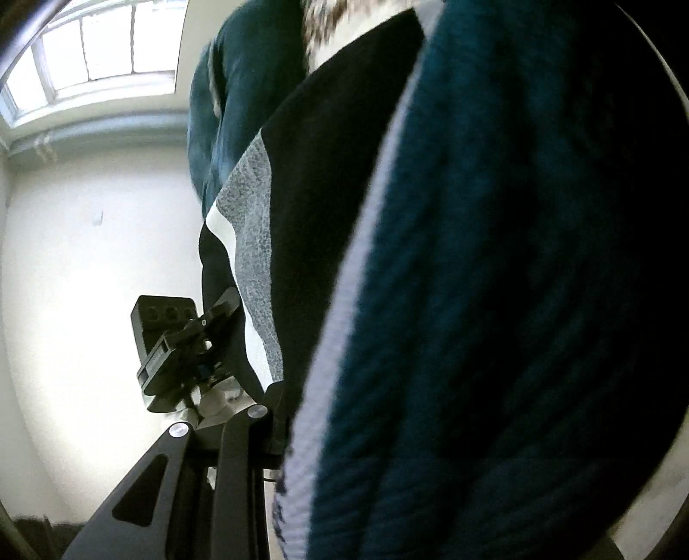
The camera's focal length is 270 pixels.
What is the distance between the camera and pixel (150,164)?
a) 2.79 metres
b) 0.67 metres
c) 1.37 metres
d) 5.69 metres
Answer: c
What is the distance between the camera and pixel (178,161)?
a) 1.50 metres
b) 0.83 metres
c) 0.25 metres
d) 0.46 metres
Answer: a
What is the distance between the camera and pixel (142,182)?
a) 2.03 metres
b) 3.01 metres
c) 1.37 metres
Answer: c
What's the length of the vector from pixel (178,161) to pixel (150,164)?
a) 0.23 metres
b) 0.44 metres
c) 0.12 metres
Answer: a
